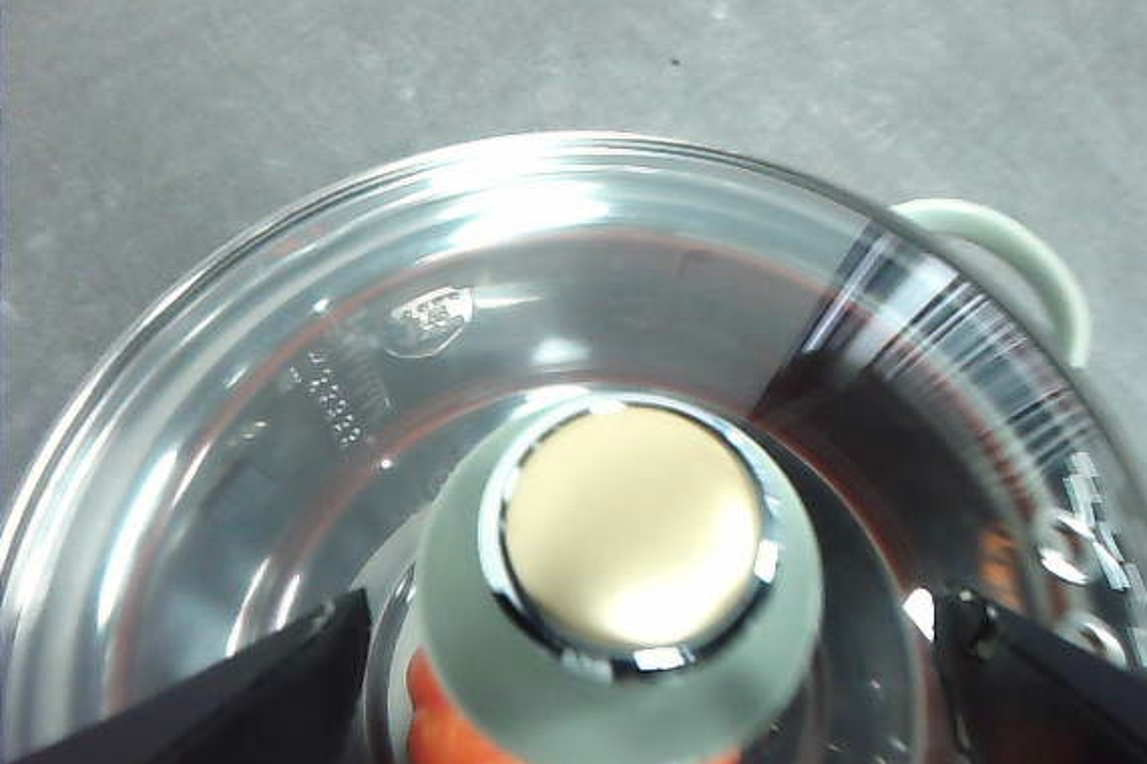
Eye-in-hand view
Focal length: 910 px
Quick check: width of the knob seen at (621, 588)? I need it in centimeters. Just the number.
4.1
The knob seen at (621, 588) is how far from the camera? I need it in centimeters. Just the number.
13.8
